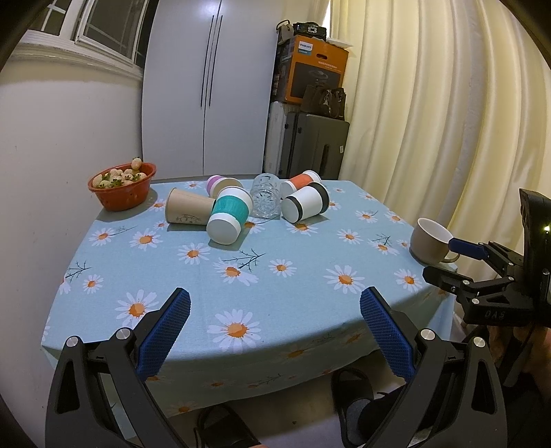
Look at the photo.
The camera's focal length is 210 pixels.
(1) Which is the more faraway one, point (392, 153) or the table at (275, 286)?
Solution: point (392, 153)
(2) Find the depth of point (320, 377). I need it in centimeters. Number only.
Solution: 53.0
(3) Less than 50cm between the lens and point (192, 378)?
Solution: Yes
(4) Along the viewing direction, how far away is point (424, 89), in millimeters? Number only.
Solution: 693
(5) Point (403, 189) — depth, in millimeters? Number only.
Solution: 1006
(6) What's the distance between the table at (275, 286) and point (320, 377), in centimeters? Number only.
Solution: 46.1
